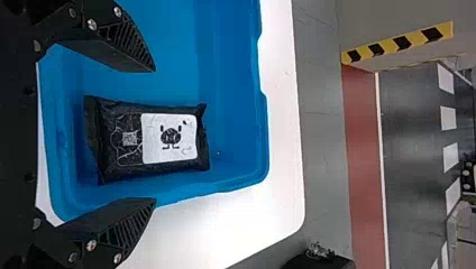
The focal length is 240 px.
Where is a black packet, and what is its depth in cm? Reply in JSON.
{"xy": [147, 138], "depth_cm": 27.1}
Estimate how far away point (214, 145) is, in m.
0.371
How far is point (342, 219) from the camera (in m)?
2.277
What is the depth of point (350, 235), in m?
2.379
